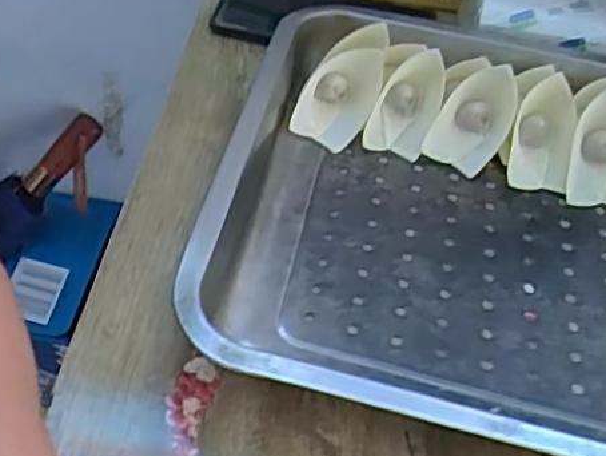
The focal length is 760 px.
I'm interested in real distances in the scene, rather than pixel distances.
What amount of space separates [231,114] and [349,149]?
7.9 cm

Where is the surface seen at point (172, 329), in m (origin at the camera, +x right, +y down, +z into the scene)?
(-0.063, 0.048, 0.373)

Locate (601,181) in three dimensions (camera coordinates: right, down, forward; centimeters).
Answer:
(18.6, -3.0, 48.3)

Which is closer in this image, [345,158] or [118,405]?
[118,405]

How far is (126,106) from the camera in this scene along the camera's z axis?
2.815 ft

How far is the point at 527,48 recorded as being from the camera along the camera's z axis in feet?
1.707

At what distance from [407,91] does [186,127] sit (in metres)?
0.148

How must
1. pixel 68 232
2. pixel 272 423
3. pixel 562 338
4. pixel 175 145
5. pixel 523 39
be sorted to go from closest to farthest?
pixel 272 423, pixel 562 338, pixel 175 145, pixel 523 39, pixel 68 232

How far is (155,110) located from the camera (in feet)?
2.805

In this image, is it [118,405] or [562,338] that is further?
[562,338]

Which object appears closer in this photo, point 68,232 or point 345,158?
point 345,158

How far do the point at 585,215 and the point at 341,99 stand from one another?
0.167 meters

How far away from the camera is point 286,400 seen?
36.2 cm

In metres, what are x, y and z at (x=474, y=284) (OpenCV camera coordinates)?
(0.093, 0.029, 0.425)

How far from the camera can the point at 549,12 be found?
20.73 inches

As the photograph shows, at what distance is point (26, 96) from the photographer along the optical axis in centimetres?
84.9

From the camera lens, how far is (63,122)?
2.859ft

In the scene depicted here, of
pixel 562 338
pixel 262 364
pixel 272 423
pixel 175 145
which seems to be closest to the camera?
pixel 262 364

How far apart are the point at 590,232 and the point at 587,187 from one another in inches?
1.26

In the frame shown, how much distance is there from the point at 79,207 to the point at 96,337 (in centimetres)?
57.3

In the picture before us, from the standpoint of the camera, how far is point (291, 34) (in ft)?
1.638

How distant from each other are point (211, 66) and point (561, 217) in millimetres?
251

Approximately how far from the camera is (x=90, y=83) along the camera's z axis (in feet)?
2.738
